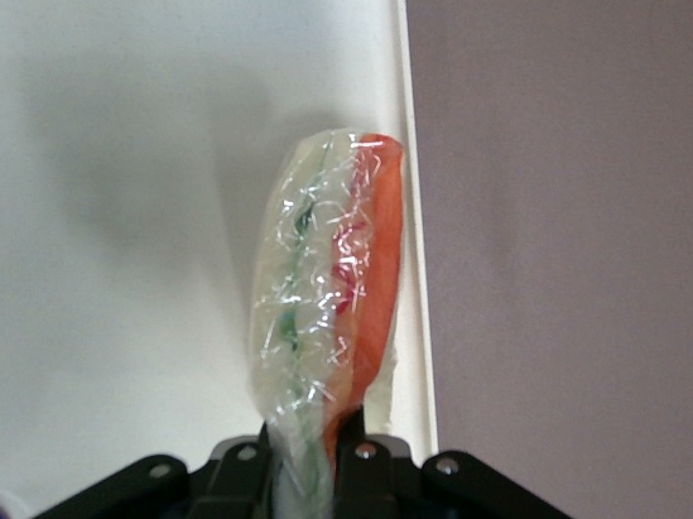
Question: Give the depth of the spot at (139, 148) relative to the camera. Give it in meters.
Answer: about 0.213m

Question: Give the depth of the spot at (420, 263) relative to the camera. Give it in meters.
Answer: about 0.226m

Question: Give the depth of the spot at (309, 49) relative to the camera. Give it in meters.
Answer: about 0.208m

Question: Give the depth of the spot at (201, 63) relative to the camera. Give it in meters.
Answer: about 0.207m

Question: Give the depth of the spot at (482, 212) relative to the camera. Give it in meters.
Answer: about 0.223m

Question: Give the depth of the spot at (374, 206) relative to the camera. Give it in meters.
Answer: about 0.148m

